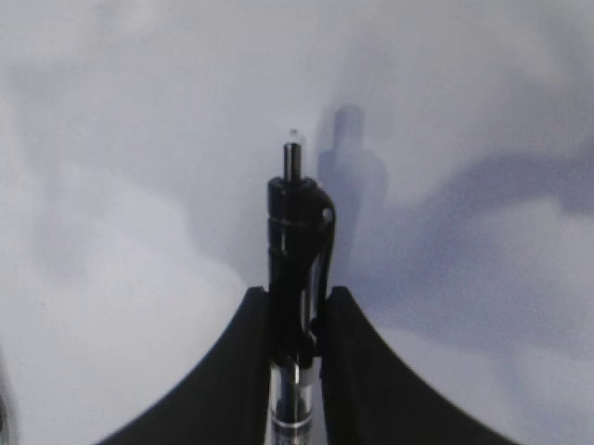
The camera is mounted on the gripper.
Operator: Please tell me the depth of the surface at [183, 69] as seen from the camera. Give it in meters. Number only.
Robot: 0.113
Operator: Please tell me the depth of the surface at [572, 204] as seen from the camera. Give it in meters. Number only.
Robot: 0.113
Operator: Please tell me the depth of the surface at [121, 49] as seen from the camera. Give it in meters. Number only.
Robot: 0.113
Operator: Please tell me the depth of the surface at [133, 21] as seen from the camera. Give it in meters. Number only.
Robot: 0.111
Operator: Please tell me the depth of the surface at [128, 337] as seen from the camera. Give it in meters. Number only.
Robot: 0.146
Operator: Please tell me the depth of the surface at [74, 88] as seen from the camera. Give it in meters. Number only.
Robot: 0.118
